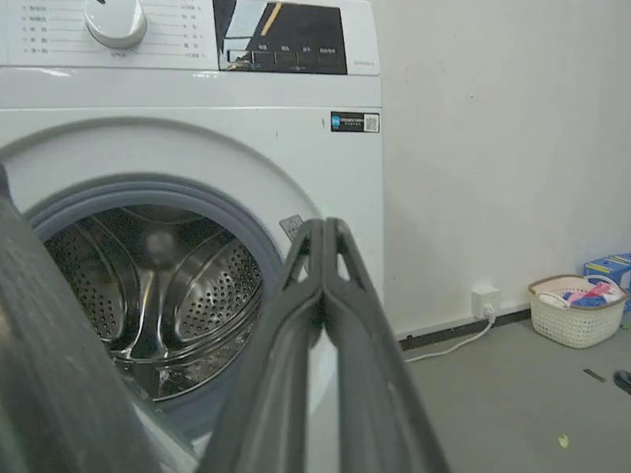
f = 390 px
Input: I'd like to know the distance between the surface at [399, 267] and the surface at [535, 209]. Answer in centimetres. A rough figure will do. Number only.
Output: 53
Input: What's the camera depth reading for the surface at [119, 178], in centimetres? A rough figure will do. Number only.
Output: 41
Input: Is the surface at [535, 209] or is the surface at [329, 129] the farther one from the camera?
Output: surface at [535, 209]
Input: Does the gap between the lens and the surface at [399, 267] exceed 100 centimeters?
Output: yes
